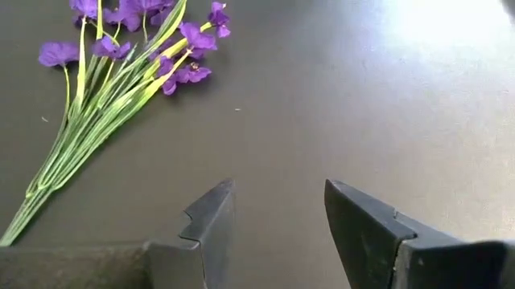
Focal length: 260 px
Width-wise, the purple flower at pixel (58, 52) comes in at 2.1 cm.
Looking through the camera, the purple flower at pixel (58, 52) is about 23.8 cm away.
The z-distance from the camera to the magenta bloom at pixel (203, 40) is 23.7 cm.
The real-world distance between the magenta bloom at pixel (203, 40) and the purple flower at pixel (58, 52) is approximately 13.5 cm.
